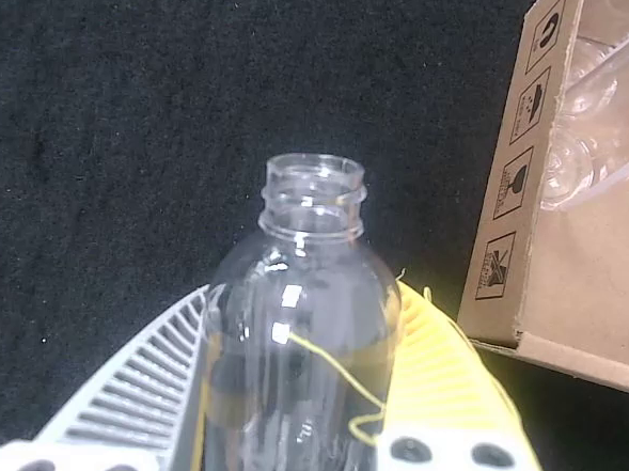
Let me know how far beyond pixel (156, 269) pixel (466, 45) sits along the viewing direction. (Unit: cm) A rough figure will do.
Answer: 3 cm
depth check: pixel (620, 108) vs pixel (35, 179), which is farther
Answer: pixel (620, 108)
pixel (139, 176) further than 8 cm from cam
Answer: yes
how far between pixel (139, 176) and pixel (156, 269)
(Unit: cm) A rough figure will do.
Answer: 4 cm
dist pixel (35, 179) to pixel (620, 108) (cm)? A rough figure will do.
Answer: 25 cm
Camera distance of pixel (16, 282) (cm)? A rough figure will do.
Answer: 18 cm
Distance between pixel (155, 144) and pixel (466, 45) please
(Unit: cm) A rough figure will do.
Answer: 14 cm
